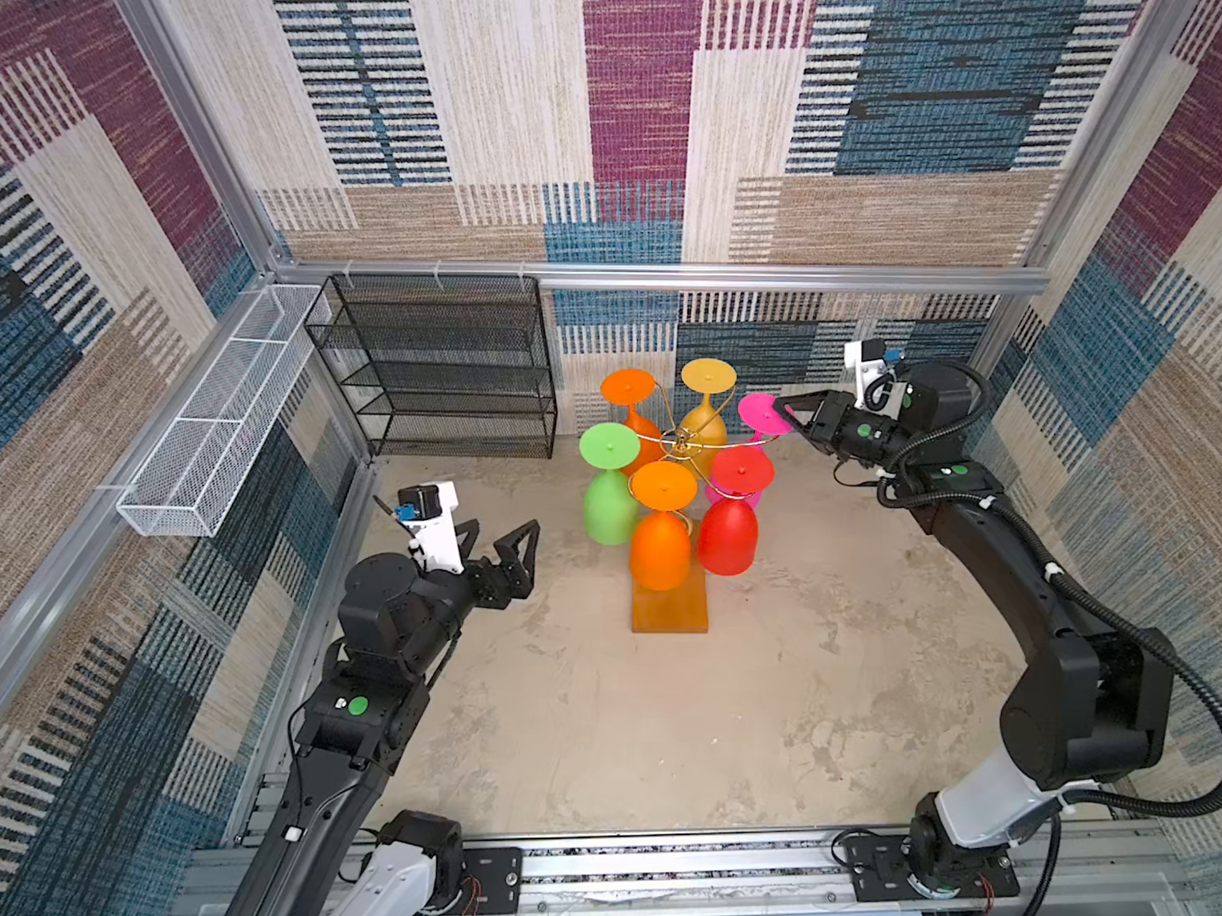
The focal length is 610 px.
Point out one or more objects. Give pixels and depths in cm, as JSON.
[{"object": "yellow wine glass", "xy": [706, 434], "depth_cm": 89.9}, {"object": "black mesh shelf", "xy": [429, 366], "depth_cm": 112.6}, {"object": "green wine glass", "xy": [609, 448], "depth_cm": 75.2}, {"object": "orange wooden rack base", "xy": [684, 610], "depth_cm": 97.0}]
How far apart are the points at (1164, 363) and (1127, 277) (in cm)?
13.8
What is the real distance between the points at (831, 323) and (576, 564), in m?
0.624
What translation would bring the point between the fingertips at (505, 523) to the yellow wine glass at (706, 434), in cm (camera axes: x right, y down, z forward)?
25.5, -12.3, 19.9
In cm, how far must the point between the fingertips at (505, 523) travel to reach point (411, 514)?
14.1
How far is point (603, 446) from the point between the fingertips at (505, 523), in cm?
15.5
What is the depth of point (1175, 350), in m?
0.737
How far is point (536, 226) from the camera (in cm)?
92.5
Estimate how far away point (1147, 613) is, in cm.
79.2
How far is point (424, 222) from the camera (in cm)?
91.3
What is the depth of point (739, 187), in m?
0.886
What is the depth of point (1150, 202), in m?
0.771
